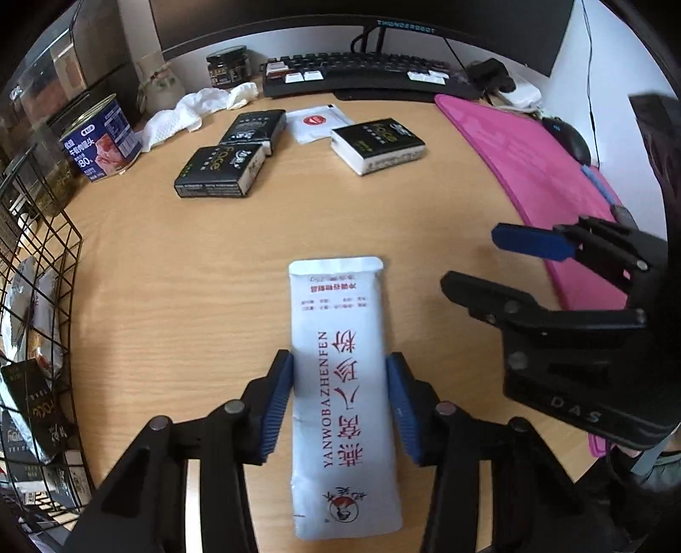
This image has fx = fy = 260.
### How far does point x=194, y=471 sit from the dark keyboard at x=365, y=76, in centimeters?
40.6

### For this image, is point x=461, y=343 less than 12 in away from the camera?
Yep

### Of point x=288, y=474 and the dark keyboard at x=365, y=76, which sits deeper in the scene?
dark keyboard at x=365, y=76

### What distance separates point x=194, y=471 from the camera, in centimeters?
9.7

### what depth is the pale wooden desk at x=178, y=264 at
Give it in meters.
0.149

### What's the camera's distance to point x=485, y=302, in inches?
4.1

